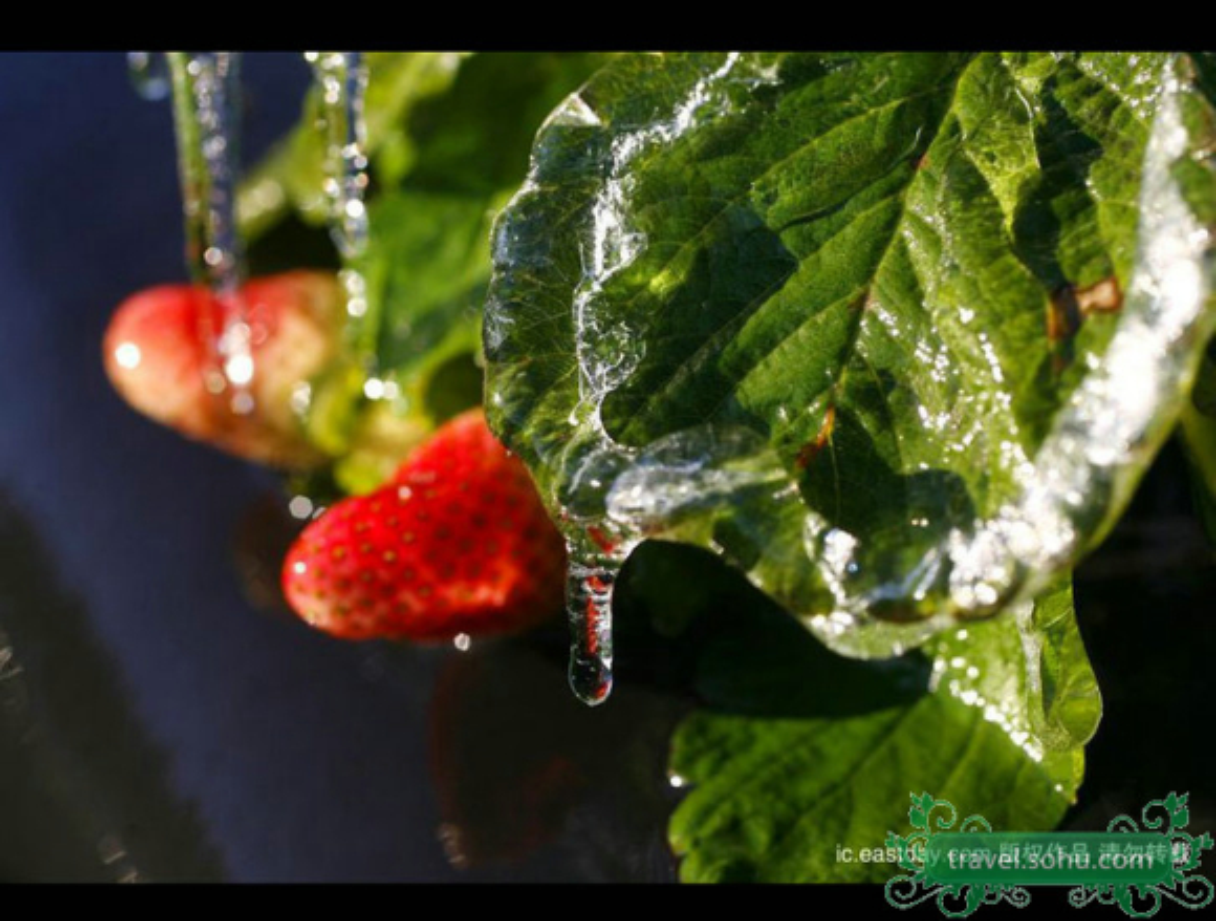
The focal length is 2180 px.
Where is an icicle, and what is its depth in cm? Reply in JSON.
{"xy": [214, 206], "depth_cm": 29.2}
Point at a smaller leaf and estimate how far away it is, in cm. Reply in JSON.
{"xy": [883, 754], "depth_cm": 22.1}
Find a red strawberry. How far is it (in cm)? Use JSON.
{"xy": [432, 548], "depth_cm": 23.4}
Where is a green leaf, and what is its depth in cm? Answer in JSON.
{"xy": [418, 238], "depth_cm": 26.7}
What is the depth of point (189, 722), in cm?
24.7
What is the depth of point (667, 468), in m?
0.180
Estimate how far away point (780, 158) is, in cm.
19.1
